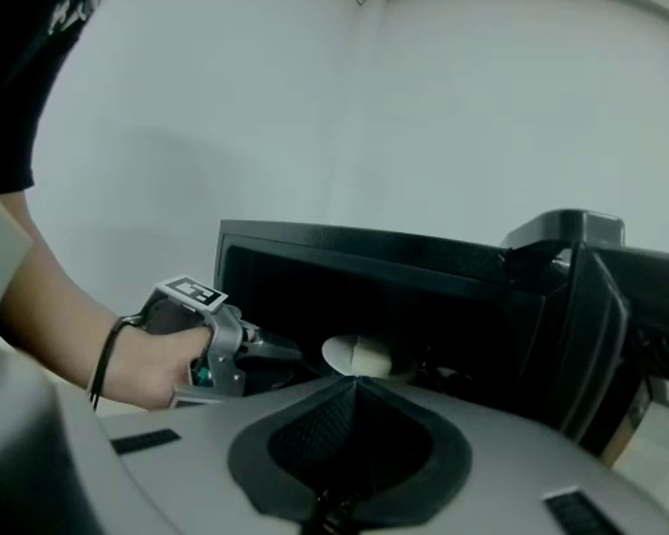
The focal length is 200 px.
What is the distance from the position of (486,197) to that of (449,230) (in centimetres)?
14.7

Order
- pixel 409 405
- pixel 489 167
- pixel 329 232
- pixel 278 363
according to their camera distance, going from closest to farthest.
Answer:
1. pixel 409 405
2. pixel 329 232
3. pixel 278 363
4. pixel 489 167

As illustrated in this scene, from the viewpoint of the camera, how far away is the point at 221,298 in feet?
0.682

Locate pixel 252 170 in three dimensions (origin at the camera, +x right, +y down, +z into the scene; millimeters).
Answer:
(-278, -324, 632)

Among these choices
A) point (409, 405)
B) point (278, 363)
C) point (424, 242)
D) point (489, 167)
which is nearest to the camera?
point (409, 405)

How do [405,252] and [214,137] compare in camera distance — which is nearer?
[405,252]

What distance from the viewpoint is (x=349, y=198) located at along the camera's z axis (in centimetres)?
73.9

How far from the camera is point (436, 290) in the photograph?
0.115m

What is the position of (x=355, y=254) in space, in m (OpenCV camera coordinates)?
(0.015, -0.010, 0.150)

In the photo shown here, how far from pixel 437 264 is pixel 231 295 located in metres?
0.273

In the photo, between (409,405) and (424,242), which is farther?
(424,242)

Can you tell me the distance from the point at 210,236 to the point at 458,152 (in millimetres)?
808

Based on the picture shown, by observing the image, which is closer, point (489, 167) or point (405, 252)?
point (405, 252)

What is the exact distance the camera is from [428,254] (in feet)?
0.389

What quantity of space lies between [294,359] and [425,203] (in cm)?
56.7

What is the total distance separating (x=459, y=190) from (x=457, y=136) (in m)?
0.195

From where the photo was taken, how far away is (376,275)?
0.141 m

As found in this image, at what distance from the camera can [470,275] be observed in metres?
0.102

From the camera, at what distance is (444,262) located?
0.112 meters

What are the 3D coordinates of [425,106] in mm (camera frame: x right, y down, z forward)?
(305, -584, 570)

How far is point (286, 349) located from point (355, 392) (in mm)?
159

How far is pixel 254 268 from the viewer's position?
0.963 feet

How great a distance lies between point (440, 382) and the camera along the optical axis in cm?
14.1
